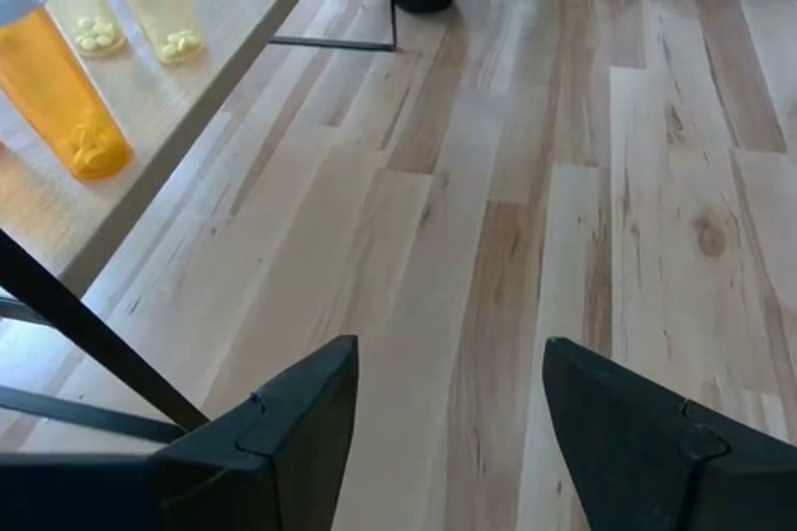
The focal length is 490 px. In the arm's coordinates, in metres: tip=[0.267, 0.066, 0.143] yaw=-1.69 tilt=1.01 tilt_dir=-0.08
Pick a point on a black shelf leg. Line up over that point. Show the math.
Black shelf leg: at (65, 316)
Going straight down, the gripper lands at: (455, 519)
Gap right in the image ≈ -0.120 m
Gap up in the image ≈ 0.030 m
Image right, in the arm's axes = (cos(yaw), sin(yaw)) = (cos(-1.69), sin(-1.69)) = (-0.119, -0.993)
Image up, in the arm's axes = (-sin(yaw), cos(yaw)) = (0.993, -0.119)
Move = gap right × image right + gap up × image up = -0.120 × (-0.119, -0.993) + 0.030 × (0.993, -0.119) = (0.044, 0.116) m
New position = tip + move = (0.267, 0.066) + (0.044, 0.116) = (0.311, 0.182) m
Length of the move = √(0.044² + 0.116²) = 0.124 m
Already lined up (within 0.02 m)? 0.124 ≥ 0.02, so no
